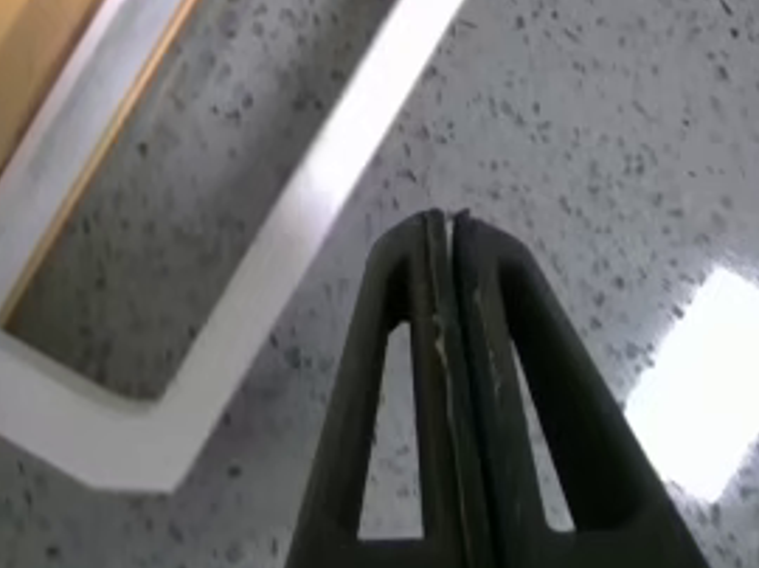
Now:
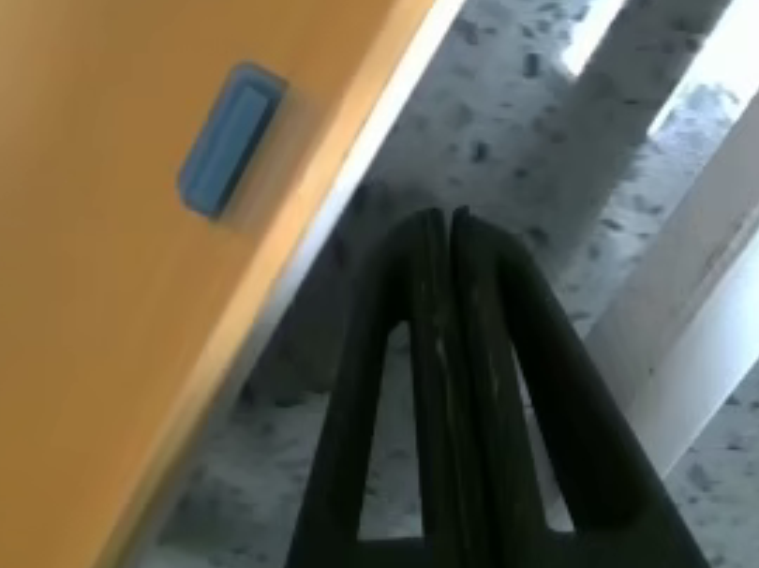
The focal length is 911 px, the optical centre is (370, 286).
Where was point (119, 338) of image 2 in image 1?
hidden
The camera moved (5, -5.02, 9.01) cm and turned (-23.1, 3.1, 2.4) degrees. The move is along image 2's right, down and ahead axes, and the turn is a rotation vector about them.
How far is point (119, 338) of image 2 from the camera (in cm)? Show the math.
In image 1: hidden, so can't triangulate
Depth ≈ 12.7 cm
